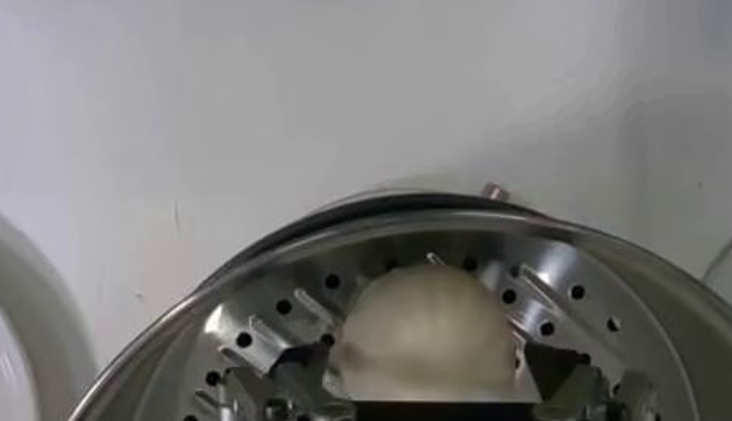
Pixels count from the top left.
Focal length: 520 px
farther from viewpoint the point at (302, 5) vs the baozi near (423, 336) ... point at (302, 5)
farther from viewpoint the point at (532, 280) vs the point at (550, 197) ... point at (550, 197)
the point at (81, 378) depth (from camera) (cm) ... 38.3
